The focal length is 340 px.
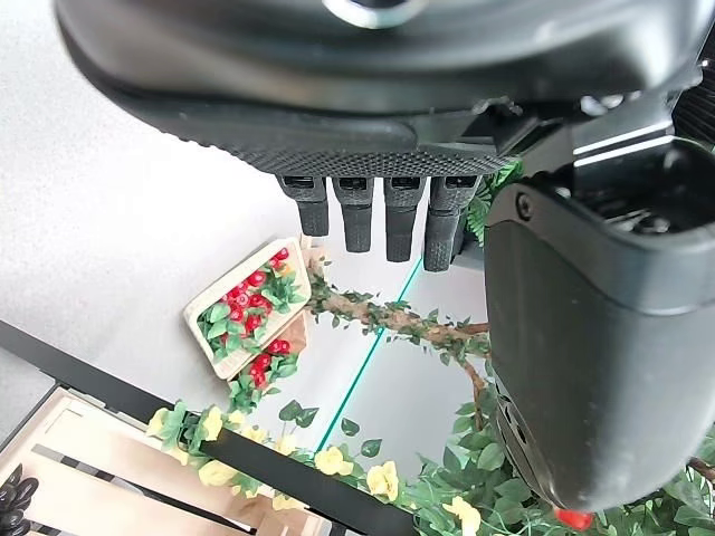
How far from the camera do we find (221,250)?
0.953 metres

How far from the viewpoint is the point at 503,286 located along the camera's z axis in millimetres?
85

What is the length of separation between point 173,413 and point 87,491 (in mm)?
162

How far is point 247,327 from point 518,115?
1.091 metres

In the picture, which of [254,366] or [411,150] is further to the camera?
[254,366]

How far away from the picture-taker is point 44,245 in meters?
0.581

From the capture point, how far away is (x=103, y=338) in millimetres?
721

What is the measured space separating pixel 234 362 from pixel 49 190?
643 millimetres

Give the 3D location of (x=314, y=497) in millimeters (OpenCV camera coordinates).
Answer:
(-57, 199, 308)

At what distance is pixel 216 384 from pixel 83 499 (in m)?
0.752

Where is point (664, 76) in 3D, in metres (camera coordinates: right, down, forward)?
(0.041, -0.029, 0.049)

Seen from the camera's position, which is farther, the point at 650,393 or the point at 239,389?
the point at 239,389

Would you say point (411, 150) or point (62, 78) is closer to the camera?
point (411, 150)

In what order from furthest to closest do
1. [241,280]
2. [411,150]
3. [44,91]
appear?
[241,280], [44,91], [411,150]

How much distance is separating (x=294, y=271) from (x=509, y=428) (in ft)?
3.659

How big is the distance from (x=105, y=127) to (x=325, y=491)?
2.359 feet

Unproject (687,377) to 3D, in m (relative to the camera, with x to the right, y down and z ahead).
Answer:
(0.056, 0.018, 0.062)

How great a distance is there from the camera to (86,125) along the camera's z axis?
23.12 inches

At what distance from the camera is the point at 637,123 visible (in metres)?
0.054

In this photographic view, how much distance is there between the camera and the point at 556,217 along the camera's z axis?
2.42 inches

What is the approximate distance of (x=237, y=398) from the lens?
3.660 ft

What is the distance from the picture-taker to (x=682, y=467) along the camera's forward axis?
7.9 centimetres

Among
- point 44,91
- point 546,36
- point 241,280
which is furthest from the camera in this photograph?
point 241,280
